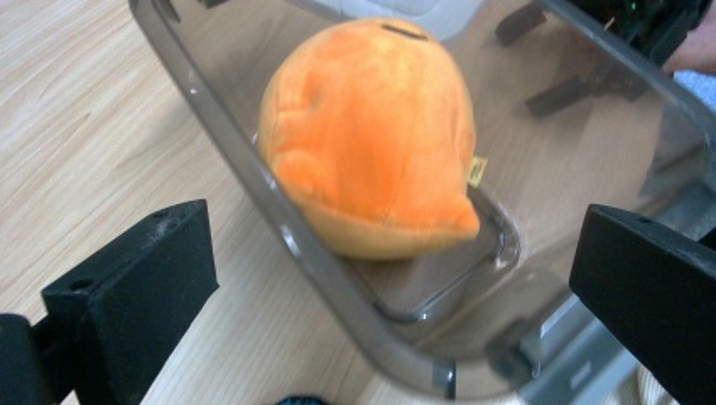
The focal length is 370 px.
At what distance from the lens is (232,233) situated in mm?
252

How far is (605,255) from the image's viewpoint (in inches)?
3.20

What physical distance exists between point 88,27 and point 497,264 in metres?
0.410

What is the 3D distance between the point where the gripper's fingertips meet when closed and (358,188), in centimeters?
5.9

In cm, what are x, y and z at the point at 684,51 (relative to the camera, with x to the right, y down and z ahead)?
(23.0, -10.7, 25.7)

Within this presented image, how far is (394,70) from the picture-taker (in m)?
0.170

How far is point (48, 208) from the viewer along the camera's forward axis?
0.258m

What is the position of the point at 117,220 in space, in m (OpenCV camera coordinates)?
(-0.169, 0.012, 0.255)

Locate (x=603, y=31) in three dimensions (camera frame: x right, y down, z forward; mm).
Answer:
(178, -125, 264)

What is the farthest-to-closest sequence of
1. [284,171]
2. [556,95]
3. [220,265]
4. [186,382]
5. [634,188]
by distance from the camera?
[556,95] → [634,188] → [220,265] → [186,382] → [284,171]

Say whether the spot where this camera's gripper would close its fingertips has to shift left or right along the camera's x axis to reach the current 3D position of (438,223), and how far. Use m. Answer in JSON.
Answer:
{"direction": "right", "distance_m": 0.029}

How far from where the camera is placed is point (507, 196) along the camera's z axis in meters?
0.268

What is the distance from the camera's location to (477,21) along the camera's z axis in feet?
1.143

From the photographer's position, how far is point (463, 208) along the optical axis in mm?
180

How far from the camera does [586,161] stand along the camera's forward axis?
282 millimetres

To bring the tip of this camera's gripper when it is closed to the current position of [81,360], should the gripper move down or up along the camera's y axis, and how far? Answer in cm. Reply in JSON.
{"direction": "down", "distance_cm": 1.7}

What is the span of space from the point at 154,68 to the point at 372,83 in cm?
24.5

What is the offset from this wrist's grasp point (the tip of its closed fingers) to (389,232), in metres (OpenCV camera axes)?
(0.005, 0.006, 0.060)

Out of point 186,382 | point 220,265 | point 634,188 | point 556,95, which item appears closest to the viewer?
point 186,382

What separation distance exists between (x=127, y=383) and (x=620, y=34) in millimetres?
335

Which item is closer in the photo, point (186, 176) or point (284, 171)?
point (284, 171)

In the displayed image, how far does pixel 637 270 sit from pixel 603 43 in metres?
0.264

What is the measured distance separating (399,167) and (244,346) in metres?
0.146

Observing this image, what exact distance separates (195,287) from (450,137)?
0.443 ft

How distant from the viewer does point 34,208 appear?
258 mm

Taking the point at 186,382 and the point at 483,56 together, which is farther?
the point at 483,56
